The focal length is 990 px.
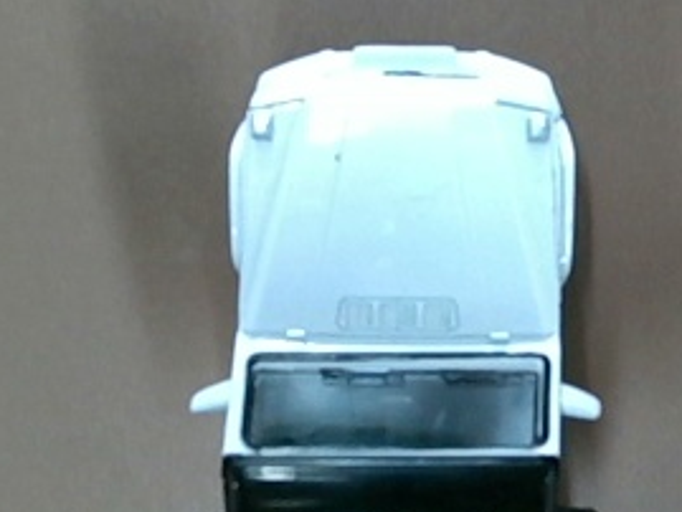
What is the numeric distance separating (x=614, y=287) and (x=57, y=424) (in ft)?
0.334

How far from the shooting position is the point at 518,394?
124 millimetres

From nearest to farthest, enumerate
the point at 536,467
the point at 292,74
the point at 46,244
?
1. the point at 536,467
2. the point at 292,74
3. the point at 46,244

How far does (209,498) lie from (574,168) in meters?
0.088

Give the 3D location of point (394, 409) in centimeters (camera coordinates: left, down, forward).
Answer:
(-0.7, 1.9, 12.5)

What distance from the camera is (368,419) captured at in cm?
12.5

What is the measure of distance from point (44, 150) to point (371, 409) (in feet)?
0.268

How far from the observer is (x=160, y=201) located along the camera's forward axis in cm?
17.3

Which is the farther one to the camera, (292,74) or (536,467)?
(292,74)

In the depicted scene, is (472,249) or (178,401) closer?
(472,249)

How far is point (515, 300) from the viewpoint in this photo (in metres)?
0.127

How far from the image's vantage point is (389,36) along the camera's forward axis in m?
0.163

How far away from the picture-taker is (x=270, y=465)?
0.410 feet

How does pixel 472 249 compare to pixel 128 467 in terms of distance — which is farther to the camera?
pixel 128 467

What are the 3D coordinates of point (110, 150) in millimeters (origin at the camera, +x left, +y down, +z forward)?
(39, -18, 172)

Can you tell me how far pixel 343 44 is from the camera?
164 millimetres

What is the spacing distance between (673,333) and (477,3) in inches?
2.62

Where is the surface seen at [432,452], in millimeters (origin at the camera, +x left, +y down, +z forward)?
(-12, 24, 123)

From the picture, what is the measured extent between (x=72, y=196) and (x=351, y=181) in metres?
0.063

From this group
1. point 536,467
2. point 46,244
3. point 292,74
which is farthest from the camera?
point 46,244

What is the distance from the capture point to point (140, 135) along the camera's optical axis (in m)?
0.171

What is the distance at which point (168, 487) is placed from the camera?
18.5cm
